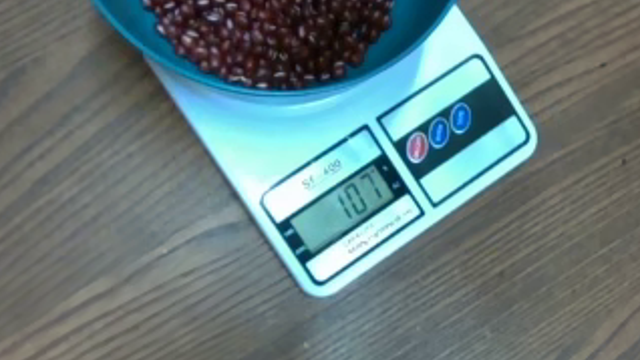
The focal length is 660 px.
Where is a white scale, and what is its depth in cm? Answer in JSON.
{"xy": [353, 167], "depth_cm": 33.3}
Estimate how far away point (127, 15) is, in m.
0.277
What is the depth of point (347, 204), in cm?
33.5
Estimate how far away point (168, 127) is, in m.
0.344
